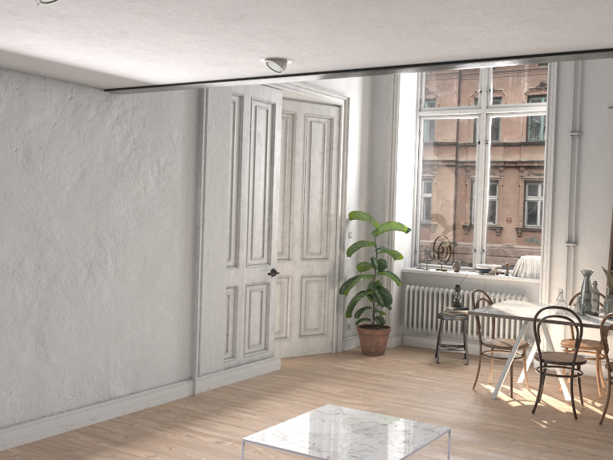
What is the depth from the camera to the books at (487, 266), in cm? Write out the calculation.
Edges: (475, 266), (501, 266)
Actual span across the line of sight ≈ 30.5 cm
Span in the image = 501 - 475 = 26 px
Focal length ≈ 710 px
Depth = focal length · actual span / span in the image = 710 · 30.5 / 26 = 832.9 cm
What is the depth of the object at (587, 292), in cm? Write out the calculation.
Edges: (586, 269), (585, 314)
Actual span across the line of sight ≈ 40.6 cm
Span in the image = √((586 - 585)² + (314 - 269)²) = 45 px
Depth = focal length · actual span / span in the image = 710 · 40.6 / 45 = 640.6 cm
